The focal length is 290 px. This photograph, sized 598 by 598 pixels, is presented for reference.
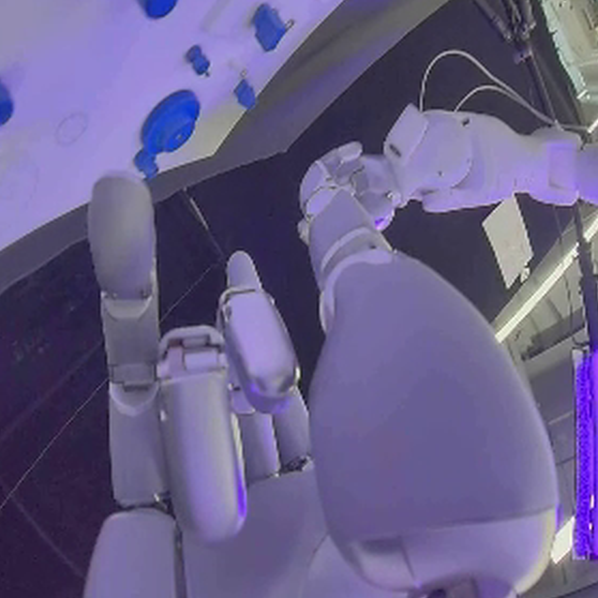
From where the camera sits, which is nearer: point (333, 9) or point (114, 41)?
point (114, 41)

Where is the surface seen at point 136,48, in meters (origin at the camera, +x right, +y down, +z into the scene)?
(-0.106, -0.124, 0.140)

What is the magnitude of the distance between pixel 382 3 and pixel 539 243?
4.089 ft

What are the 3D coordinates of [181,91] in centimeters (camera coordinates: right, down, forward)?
(-10.6, -14.4, 21.8)

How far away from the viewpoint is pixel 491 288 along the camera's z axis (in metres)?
1.077

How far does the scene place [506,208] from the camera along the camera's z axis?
1008mm

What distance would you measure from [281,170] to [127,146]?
76.0 centimetres

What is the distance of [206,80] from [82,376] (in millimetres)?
663

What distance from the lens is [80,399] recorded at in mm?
585

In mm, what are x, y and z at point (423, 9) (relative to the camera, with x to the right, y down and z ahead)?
(242, -481, 442)

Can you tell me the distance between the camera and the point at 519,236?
104.0 centimetres

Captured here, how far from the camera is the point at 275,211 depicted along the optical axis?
3.188 ft

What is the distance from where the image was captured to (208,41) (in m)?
0.190

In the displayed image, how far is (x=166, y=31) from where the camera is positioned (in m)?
0.148

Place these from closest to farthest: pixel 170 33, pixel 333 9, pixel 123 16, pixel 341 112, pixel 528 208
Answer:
pixel 123 16 < pixel 170 33 < pixel 333 9 < pixel 341 112 < pixel 528 208

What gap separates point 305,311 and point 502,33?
89.9cm

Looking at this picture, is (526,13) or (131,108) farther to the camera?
(526,13)

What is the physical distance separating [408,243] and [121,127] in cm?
100.9

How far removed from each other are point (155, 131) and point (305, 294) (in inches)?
32.00

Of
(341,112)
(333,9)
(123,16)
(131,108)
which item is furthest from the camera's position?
(341,112)

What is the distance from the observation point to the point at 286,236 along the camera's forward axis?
3.258ft

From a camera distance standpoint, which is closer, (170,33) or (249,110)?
(170,33)

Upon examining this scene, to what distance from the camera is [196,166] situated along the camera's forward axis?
1.323 feet
